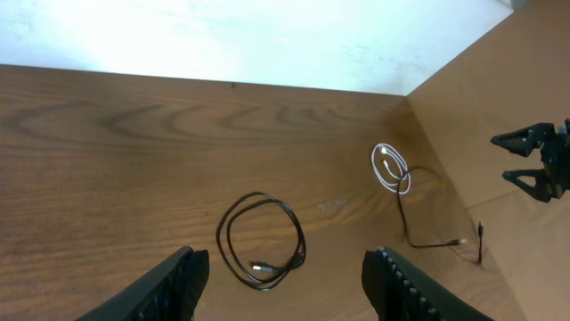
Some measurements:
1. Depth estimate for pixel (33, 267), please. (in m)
Depth: 0.339 meters.
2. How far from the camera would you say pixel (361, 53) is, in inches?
Estimated at 27.5 inches.
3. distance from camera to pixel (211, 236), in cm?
About 45.8 centimeters from the camera.
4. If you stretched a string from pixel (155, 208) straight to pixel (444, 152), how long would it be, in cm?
My estimate is 85.5 centimeters.
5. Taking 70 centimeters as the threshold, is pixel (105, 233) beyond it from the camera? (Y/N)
N.
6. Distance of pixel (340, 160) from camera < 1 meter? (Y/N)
Y.
